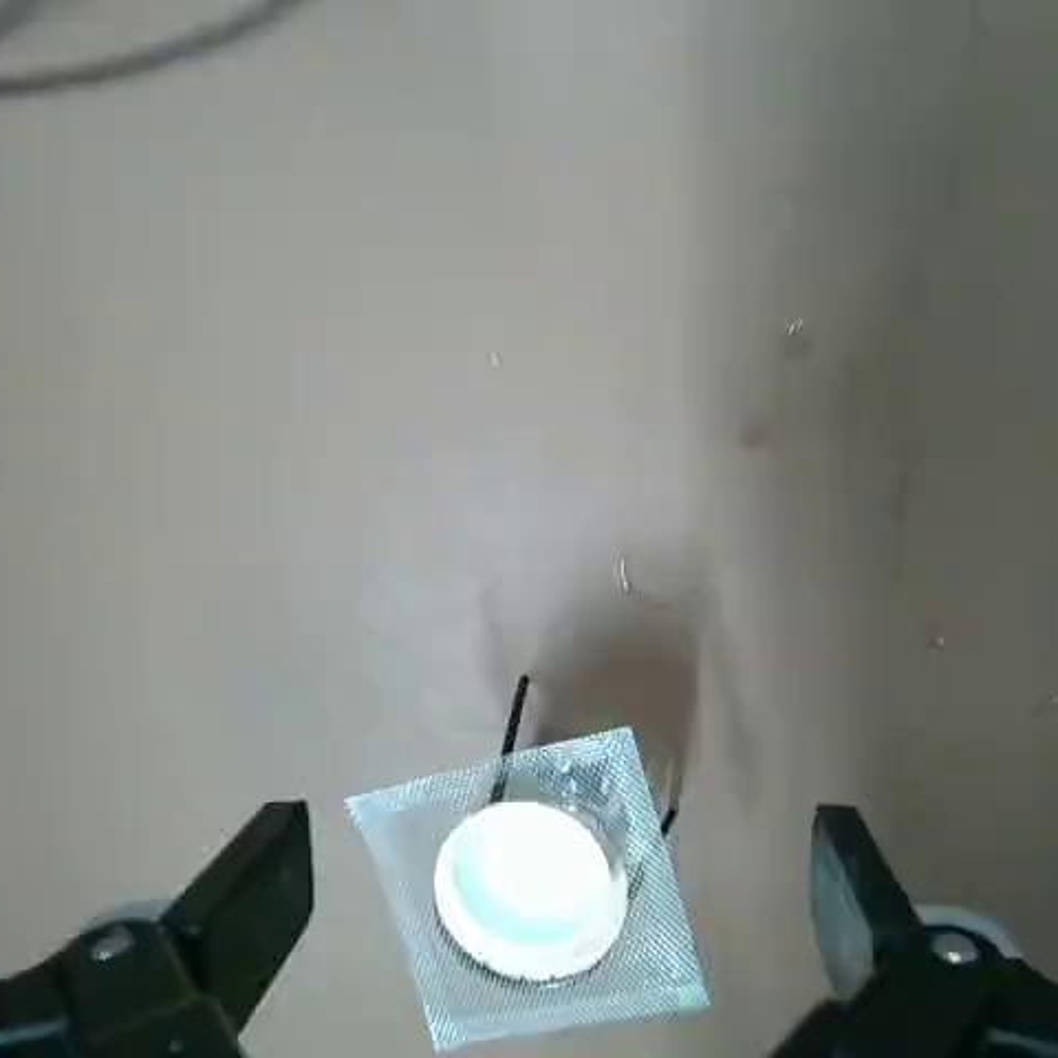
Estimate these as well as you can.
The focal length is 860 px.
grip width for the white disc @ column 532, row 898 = 8.2 centimetres.
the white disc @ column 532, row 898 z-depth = 35.4 centimetres.
